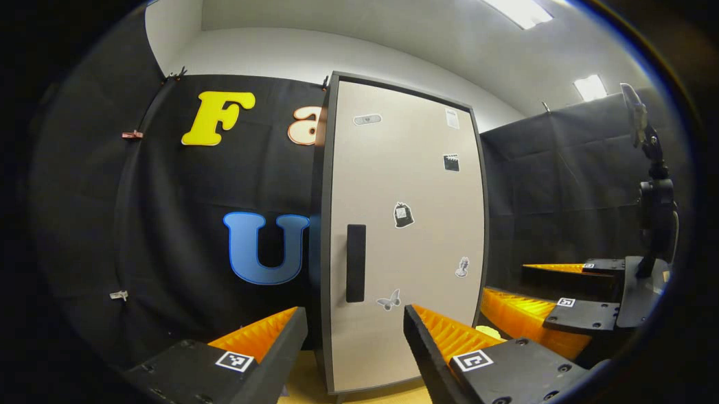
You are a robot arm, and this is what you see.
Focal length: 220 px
| depth at the spot at (x=301, y=134) | 0.90 meters |
| depth at the spot at (x=305, y=129) | 0.91 meters |
| depth at the spot at (x=270, y=133) | 0.84 meters |
| depth at the spot at (x=273, y=154) | 0.82 meters |
| depth at the spot at (x=230, y=276) | 0.66 meters |
| depth at the spot at (x=174, y=188) | 0.63 meters |
| range to the spot at (x=304, y=156) | 0.88 meters |
